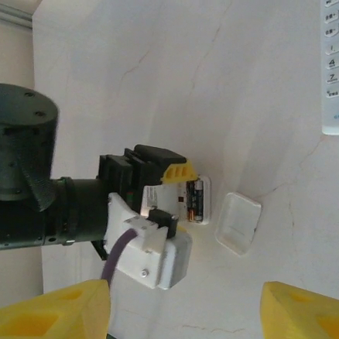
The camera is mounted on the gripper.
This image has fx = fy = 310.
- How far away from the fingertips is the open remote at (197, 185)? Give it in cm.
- 23.9 cm
